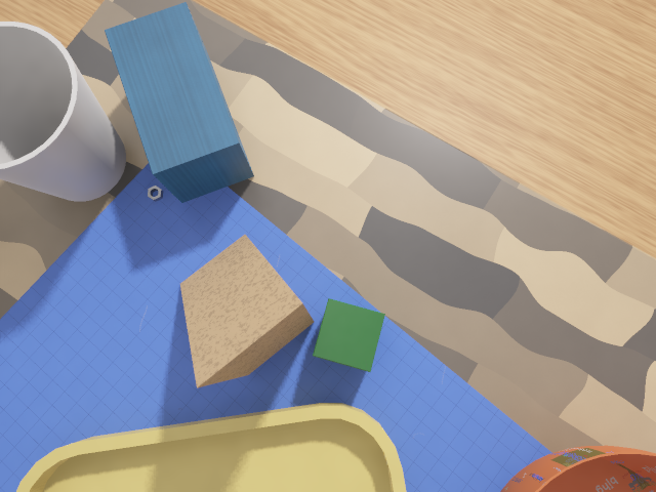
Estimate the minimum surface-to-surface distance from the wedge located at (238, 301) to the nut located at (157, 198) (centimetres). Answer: 6.0 centimetres
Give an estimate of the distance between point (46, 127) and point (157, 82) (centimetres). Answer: 10.8 centimetres
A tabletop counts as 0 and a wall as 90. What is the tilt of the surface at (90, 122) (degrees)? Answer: 82°
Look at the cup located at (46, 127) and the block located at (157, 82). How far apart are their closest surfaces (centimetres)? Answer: 1.8 centimetres
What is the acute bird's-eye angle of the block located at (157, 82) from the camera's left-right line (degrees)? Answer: 69°
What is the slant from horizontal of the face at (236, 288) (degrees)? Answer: 59°
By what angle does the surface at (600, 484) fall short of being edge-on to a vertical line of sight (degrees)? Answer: 90°
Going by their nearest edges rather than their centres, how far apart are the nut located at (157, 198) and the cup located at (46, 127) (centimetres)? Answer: 2.5 centimetres
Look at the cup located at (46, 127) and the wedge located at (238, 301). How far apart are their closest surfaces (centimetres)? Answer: 8.9 centimetres
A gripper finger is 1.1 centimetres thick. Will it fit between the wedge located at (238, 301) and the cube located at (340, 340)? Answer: No
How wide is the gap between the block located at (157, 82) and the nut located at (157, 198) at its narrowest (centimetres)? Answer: 1.0 centimetres
